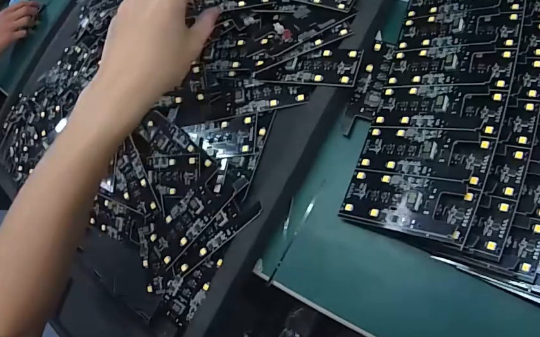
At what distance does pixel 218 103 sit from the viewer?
0.377m

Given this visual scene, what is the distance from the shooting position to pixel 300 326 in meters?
0.532

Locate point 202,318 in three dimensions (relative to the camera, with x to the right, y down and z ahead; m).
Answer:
(-0.055, 0.125, 0.313)

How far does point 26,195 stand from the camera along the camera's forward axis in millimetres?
250

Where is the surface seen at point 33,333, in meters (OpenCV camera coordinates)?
(-0.174, 0.124, 0.238)

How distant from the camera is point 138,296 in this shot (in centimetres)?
36.0

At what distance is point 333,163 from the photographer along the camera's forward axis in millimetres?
337

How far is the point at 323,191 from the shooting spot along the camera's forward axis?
332 millimetres

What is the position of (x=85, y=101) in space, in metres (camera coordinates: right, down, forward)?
(-0.135, -0.048, 0.267)

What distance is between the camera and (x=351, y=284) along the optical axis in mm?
296

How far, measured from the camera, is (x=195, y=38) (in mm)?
302

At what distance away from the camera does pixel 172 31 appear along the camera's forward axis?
27.6 centimetres
